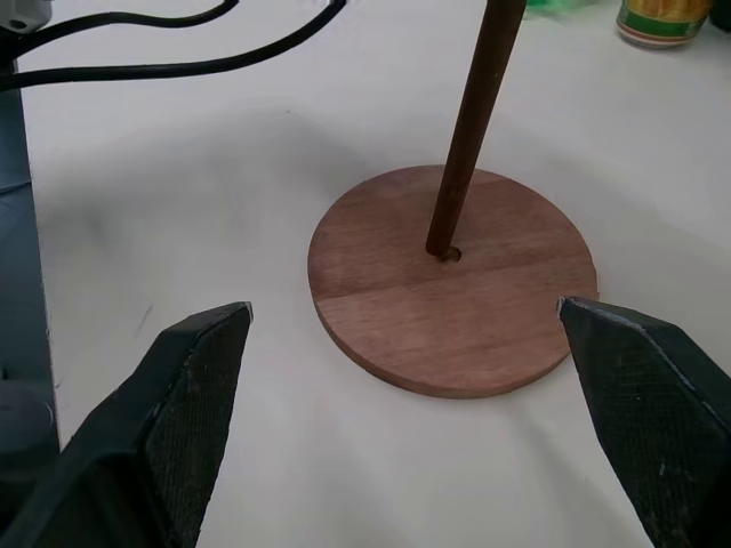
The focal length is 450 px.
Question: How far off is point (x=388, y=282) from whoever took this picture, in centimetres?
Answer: 21.8 centimetres

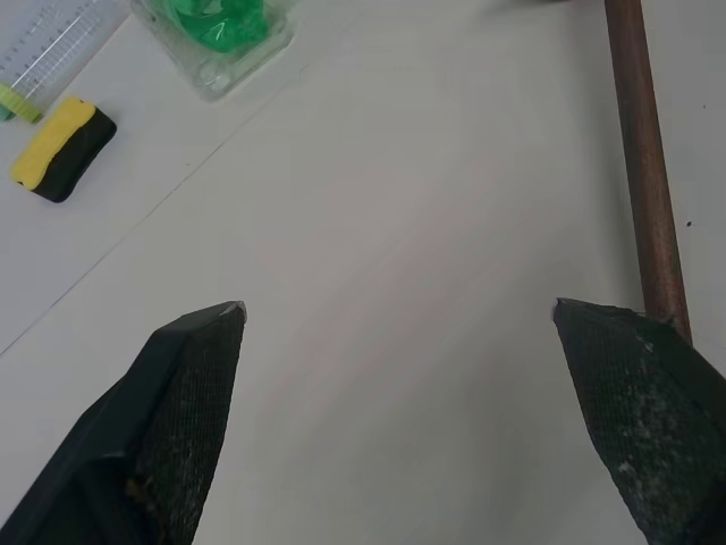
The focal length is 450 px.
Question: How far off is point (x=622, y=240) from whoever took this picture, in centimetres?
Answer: 16.4 centimetres

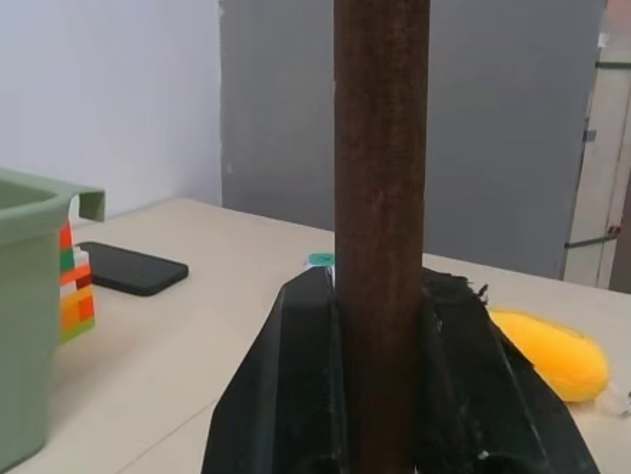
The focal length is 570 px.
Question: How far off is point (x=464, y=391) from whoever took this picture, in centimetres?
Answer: 6.3 centimetres

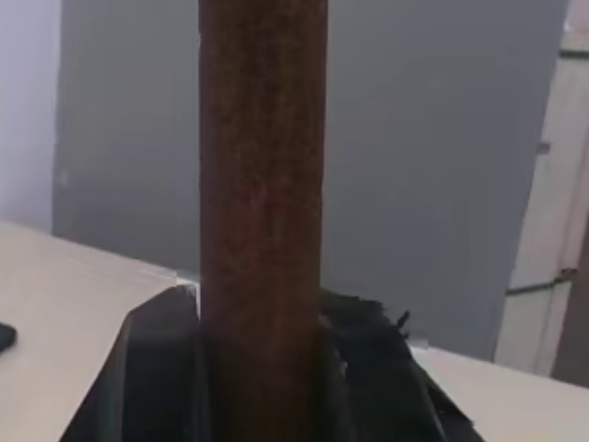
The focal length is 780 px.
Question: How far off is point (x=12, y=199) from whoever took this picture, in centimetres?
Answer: 86.1 centimetres

